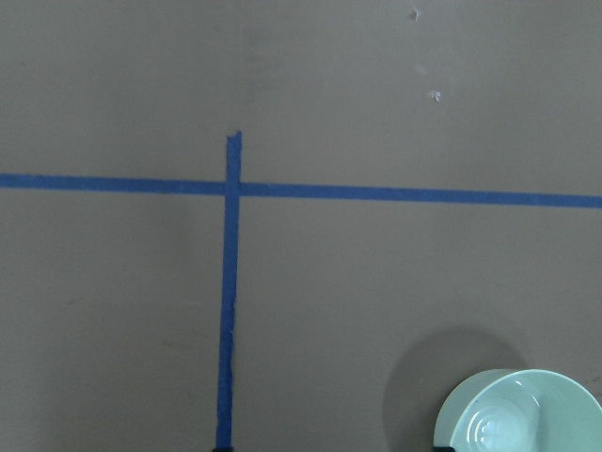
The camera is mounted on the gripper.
<question>Report the depth value at point <5, 185>.
(A) 171 millimeters
(B) 292 millimeters
(C) 100 millimeters</question>
<answer>(B)</answer>
<question>What distance separates point <191, 259> from point <148, 67>?
(A) 291 millimeters
(B) 139 millimeters</question>
<answer>(B)</answer>
<question>What distance is point <191, 259> from the camera at?
(A) 581 millimeters
(B) 305 millimeters</question>
<answer>(B)</answer>
<question>Point <7, 126> — depth?
(A) 65 millimeters
(B) 627 millimeters
(C) 295 millimeters
(D) 138 millimeters</question>
<answer>(C)</answer>
<question>Give me the range from the camera to point <148, 67>.
(A) 434 millimeters
(B) 219 millimeters
(C) 309 millimeters
(D) 156 millimeters</question>
<answer>(C)</answer>
